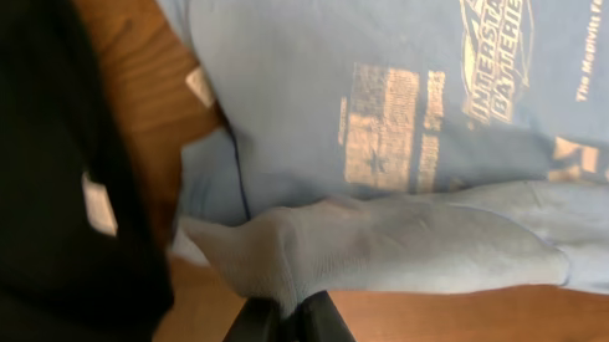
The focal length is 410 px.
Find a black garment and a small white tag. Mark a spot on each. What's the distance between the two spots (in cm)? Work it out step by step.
Black garment: pixel (32, 297), depth ≈ 21.4 cm
Small white tag: pixel (96, 194), depth ≈ 21.1 cm
Gap in the image plane ≈ 6.6 cm
Depth gap = 21.4 - 21.1 = 0.3 cm
Straight-line distance = √(gap in the image plane² + depth gap²) = √(6.6² + 0.3²) = 6.6 cm
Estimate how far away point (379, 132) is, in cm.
30.4
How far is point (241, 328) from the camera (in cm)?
6.9
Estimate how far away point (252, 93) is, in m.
0.30
